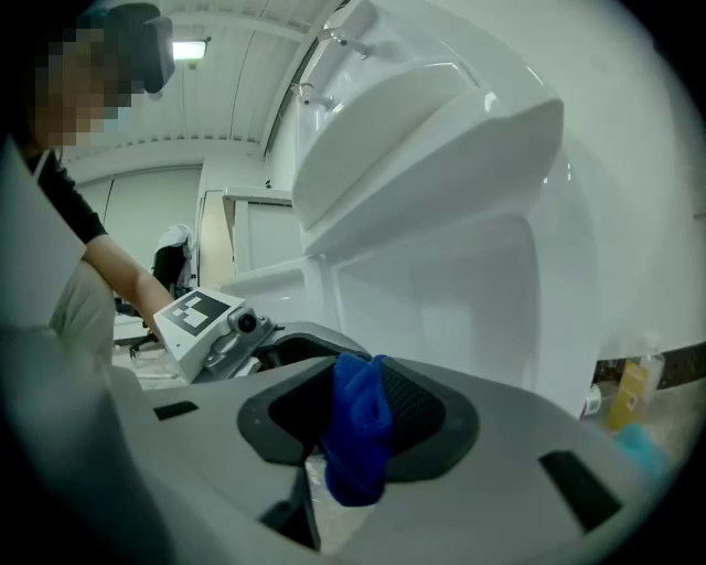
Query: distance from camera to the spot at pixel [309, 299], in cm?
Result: About 26.6 cm
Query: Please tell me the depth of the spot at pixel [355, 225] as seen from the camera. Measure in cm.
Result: About 16.4 cm
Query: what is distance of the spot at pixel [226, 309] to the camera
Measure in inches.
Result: About 5.4 in
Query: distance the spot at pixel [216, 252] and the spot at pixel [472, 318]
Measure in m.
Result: About 2.711 m
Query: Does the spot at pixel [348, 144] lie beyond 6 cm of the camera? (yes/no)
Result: Yes
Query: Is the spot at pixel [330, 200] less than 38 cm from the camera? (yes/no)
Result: Yes
